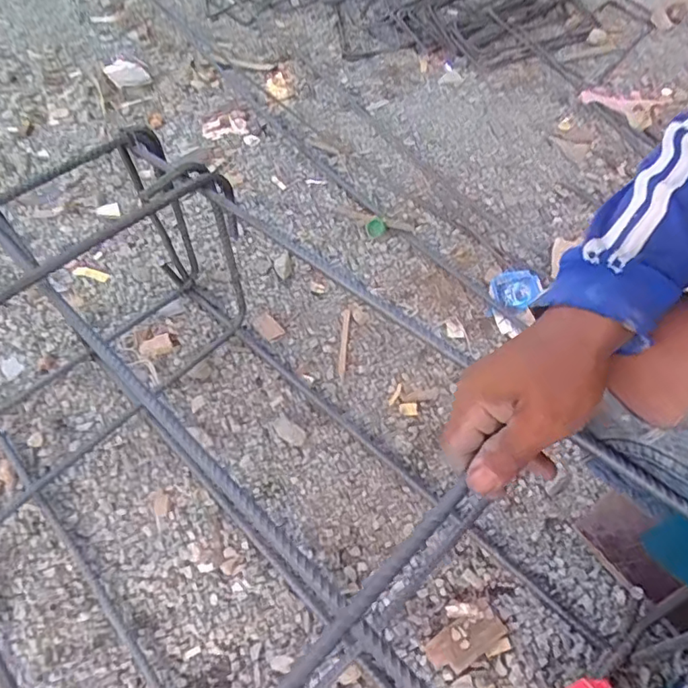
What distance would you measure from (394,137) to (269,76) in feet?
1.160

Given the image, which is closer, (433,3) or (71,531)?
(71,531)

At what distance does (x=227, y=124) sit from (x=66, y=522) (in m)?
0.769

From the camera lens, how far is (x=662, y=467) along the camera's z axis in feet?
1.119

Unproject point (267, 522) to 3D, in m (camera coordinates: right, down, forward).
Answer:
(-0.048, 0.113, 0.340)

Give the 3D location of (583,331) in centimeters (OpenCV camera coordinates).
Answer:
(13.9, -0.7, 31.2)

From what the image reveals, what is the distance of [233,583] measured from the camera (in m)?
0.564

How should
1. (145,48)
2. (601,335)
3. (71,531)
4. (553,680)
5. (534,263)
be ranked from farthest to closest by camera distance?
(145,48) > (534,263) > (71,531) > (553,680) > (601,335)

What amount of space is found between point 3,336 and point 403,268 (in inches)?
22.89

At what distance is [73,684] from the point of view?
0.524 metres

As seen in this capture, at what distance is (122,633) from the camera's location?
549mm

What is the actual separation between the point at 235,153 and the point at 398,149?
30.1 centimetres

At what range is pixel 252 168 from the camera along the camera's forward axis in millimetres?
979

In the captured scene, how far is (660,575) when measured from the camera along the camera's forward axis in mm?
533

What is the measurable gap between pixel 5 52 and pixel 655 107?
51.00 inches

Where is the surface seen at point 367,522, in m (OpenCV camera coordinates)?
(0.026, 0.201, 0.608)

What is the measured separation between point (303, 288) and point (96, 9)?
3.303 ft

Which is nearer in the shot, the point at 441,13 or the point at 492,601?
the point at 492,601

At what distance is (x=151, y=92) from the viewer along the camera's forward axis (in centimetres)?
110.1

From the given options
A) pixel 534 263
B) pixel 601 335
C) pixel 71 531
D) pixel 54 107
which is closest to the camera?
pixel 601 335

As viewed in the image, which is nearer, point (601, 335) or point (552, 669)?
point (601, 335)

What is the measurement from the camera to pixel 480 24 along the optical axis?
4.105ft

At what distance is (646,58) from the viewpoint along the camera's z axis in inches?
45.55
